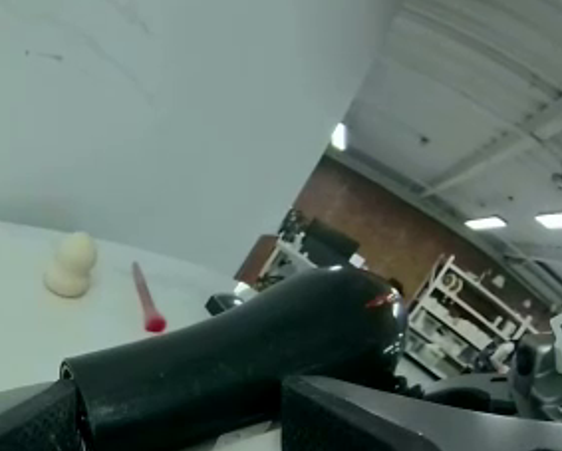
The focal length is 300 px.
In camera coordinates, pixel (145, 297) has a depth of 269 mm.
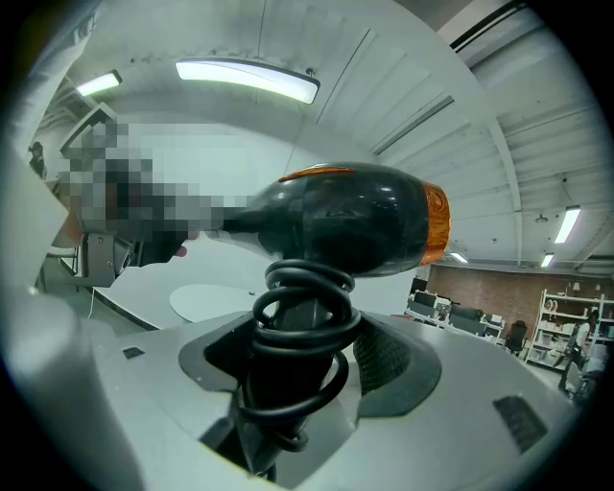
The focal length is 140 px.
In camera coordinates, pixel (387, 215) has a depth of 86 mm.
